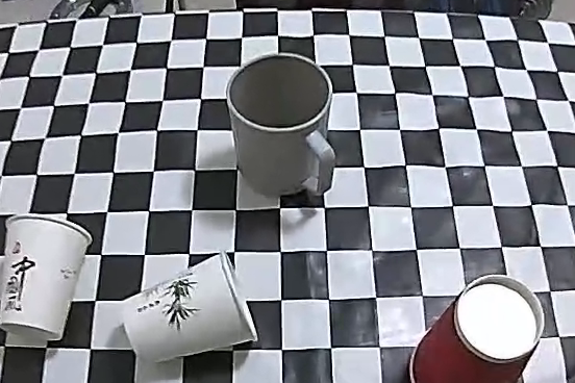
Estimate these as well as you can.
<question>Give the depth of the bamboo cup relative to the camera. Measure in cm.</question>
<answer>Approx. 47.5 cm</answer>
<question>Let's figure out how wide the bamboo cup is. Measure in cm.</question>
<answer>Approx. 6.1 cm</answer>
